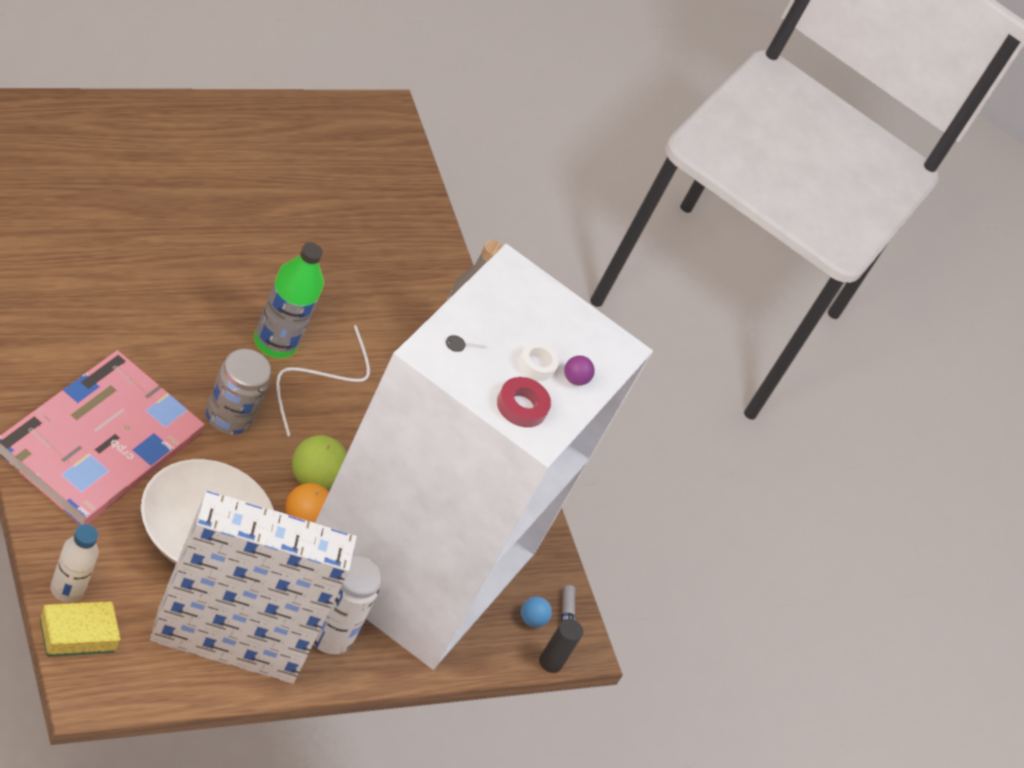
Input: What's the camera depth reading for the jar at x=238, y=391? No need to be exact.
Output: About 358cm.
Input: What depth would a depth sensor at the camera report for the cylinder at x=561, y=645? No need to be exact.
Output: About 353cm.
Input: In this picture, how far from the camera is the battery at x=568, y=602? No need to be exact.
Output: About 365cm.
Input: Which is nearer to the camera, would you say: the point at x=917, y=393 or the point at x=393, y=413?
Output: The point at x=393, y=413.
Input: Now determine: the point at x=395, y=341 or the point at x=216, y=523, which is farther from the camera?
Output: The point at x=395, y=341.
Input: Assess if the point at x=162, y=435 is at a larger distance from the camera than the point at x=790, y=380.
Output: No.
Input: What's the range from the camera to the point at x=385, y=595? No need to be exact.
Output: About 349cm.
